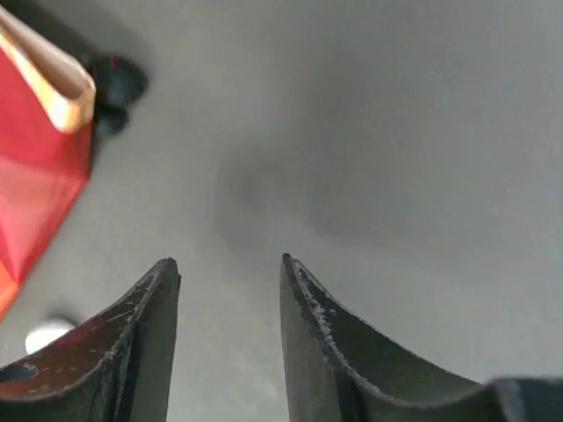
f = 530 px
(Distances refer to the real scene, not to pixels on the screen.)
Please determine how far apart pixel (72, 34) and pixel (88, 124) are. Roughly is fine. Answer: 40 millimetres
Tell me the distance from the viewpoint to pixel (240, 160). Roughly is fine. Answer: 165 millimetres
does pixel (533, 278) exceed 200 millimetres in distance from the camera Answer: nope
Tell me how far it is between pixel (215, 21) and pixel (533, 278). Roughly is fine. Answer: 115 millimetres
What's the range from the camera to pixel (88, 124)? Roughly is fine. Answer: 154 millimetres
Pixel (38, 409) from pixel (242, 4), distance? Roughly is fine. Answer: 133 millimetres
